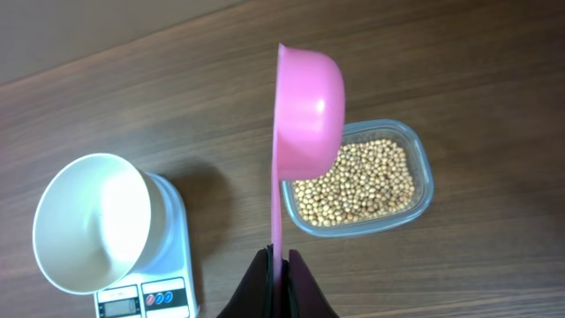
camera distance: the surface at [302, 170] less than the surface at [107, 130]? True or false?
true
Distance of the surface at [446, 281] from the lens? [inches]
13.3 inches
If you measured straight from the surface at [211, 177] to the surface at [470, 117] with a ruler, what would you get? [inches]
14.5 inches
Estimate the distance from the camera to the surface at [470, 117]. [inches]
14.7 inches
